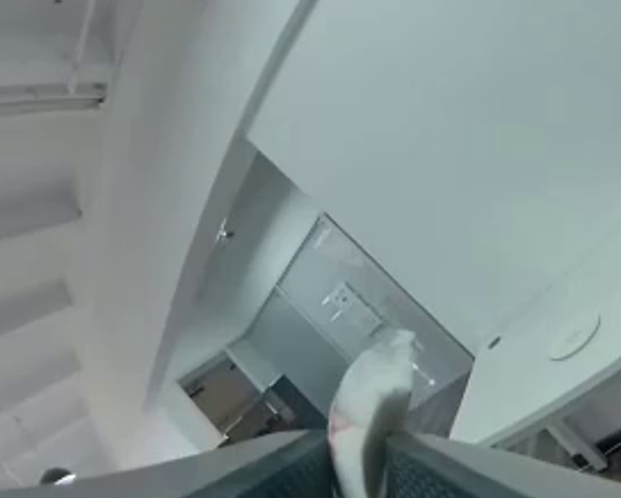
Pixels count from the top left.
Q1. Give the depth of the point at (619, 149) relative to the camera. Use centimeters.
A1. Looks like 78.9 centimeters.

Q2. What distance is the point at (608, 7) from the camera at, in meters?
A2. 0.690 meters, roughly.

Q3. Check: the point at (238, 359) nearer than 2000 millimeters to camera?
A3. no

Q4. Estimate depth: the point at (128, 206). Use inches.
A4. That's 92.6 inches.

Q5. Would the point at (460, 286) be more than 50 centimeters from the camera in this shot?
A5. yes

